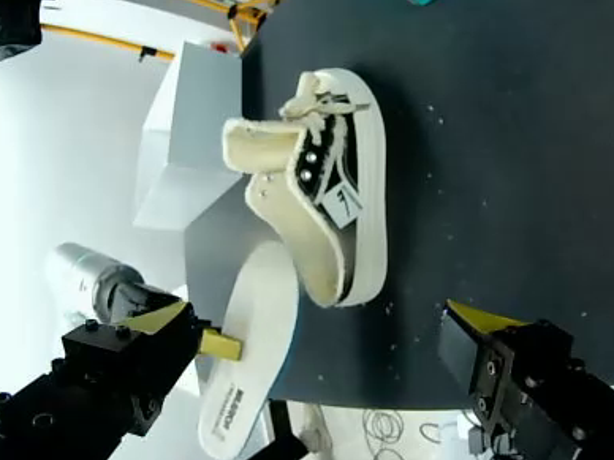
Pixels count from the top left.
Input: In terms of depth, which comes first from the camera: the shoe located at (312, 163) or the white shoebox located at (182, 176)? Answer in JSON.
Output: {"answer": "shoe"}
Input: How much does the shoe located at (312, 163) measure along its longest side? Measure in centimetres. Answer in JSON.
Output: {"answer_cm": 19.8}
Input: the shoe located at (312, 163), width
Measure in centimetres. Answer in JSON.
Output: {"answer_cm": 12.9}
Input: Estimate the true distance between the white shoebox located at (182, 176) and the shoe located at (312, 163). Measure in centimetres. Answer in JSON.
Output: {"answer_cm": 34.8}
